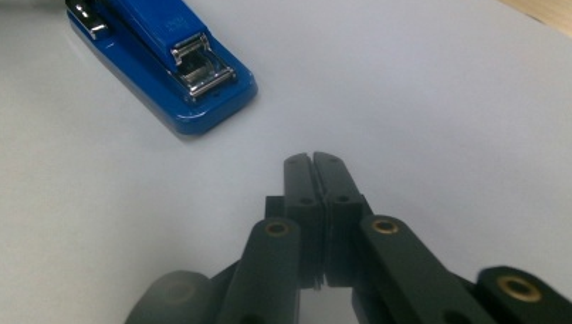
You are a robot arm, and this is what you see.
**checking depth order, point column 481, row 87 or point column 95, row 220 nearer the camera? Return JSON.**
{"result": "point column 95, row 220"}

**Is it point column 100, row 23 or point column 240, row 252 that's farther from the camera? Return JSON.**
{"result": "point column 100, row 23"}

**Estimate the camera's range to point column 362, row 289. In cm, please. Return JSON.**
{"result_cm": 7.2}

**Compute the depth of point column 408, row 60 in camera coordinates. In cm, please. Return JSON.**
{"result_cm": 18.8}

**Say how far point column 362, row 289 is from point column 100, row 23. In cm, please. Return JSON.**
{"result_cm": 18.7}

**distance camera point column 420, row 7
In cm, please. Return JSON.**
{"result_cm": 21.6}

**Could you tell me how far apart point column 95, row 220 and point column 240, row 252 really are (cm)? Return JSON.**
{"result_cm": 6.3}

